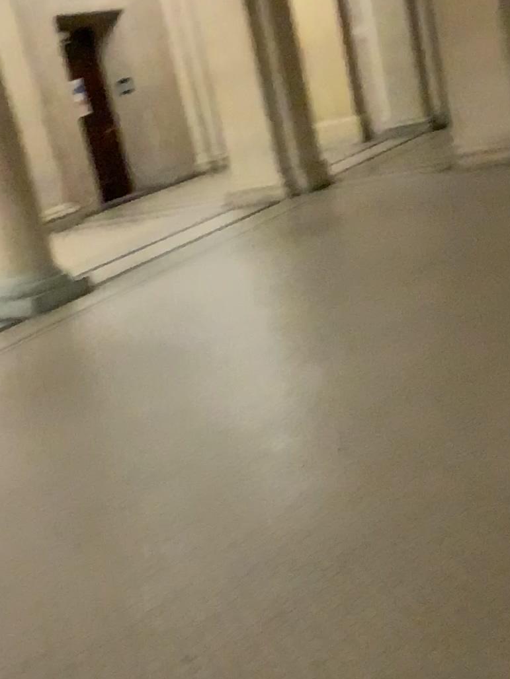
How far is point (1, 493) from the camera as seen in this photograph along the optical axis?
168 inches

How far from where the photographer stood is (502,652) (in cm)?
241

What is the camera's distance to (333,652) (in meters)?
2.57

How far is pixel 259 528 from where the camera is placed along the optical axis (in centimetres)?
338

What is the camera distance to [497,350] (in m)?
4.62

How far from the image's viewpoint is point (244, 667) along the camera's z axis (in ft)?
8.49

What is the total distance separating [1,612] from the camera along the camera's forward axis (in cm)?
318

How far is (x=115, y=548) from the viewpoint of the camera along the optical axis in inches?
137
